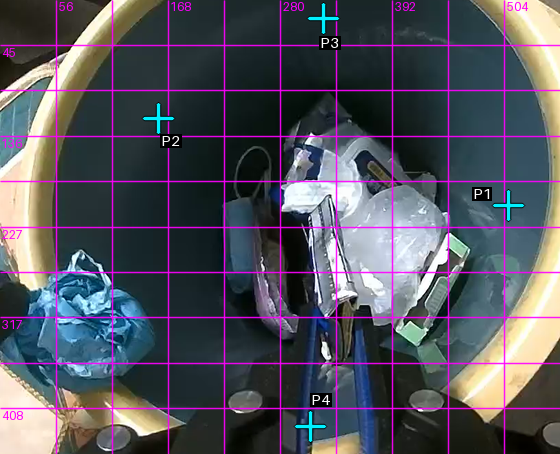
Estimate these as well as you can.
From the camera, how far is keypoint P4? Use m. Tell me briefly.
0.077 metres or so.

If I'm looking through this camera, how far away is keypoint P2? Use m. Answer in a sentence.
It's about 0.250 metres away.

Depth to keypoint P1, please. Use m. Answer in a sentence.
Its depth is about 0.182 metres.

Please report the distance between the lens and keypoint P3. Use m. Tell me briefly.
Roughly 0.227 metres from the viewpoint.

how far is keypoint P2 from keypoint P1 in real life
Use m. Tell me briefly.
approx 0.206 metres

